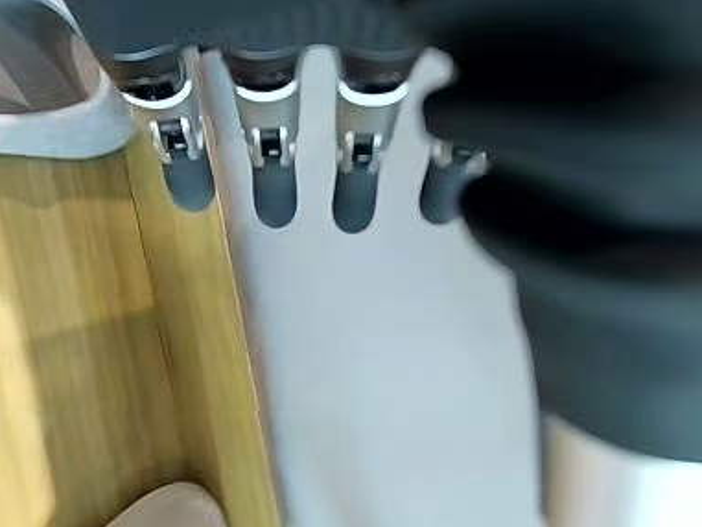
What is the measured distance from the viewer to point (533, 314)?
7.9 cm

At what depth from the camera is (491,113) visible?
0.06 m

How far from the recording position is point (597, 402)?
2.96 inches

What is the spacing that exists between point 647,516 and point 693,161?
2.20 inches

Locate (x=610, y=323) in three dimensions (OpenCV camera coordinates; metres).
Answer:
(0.030, 0.007, 0.066)

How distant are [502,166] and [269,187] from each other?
0.496 feet

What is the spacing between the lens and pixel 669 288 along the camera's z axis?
0.194 ft

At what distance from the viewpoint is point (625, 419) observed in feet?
0.24

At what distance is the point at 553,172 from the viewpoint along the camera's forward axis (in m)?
0.06

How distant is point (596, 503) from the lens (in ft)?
0.28

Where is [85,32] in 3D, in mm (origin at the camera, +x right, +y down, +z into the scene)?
(-38, -33, 87)

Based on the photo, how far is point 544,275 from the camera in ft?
0.22

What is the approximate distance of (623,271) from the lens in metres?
0.06

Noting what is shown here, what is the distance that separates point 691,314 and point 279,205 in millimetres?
179

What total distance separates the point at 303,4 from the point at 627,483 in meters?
0.08

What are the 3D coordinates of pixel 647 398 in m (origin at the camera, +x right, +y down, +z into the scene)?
(0.037, 0.017, 0.070)

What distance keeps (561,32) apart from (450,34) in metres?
0.01
